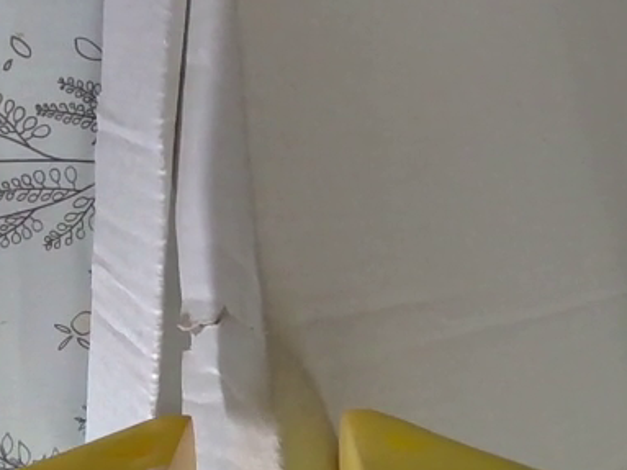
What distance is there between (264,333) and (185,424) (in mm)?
17

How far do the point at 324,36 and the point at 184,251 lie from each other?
1.59 inches

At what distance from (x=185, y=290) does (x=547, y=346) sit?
0.085 meters

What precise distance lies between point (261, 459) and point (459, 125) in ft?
0.233

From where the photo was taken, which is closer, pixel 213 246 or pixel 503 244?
pixel 213 246

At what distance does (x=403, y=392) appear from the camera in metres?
0.110

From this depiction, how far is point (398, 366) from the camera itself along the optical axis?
0.110m

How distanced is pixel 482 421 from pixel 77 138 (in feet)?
0.312

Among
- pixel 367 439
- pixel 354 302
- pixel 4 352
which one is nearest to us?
pixel 367 439

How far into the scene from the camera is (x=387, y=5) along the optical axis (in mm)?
111

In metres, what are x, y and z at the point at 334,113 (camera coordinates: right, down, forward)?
(0.003, -0.019, 0.102)

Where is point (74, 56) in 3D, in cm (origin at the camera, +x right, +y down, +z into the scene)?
(-4.6, -3.4, 11.7)

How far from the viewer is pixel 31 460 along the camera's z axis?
0.137m

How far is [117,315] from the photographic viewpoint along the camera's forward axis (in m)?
0.119

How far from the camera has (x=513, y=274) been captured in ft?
0.443

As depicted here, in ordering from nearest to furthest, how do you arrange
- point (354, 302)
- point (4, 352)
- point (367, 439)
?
point (367, 439) → point (354, 302) → point (4, 352)

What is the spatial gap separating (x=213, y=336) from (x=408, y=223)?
0.132 ft

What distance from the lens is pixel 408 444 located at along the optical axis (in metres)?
0.081

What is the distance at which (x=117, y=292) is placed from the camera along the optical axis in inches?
4.74

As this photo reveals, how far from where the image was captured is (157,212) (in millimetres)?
98

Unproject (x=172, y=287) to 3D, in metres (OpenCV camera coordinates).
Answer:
(-0.022, 0.008, 0.099)

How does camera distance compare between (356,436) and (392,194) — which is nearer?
(356,436)

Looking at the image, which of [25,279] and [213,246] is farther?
[25,279]
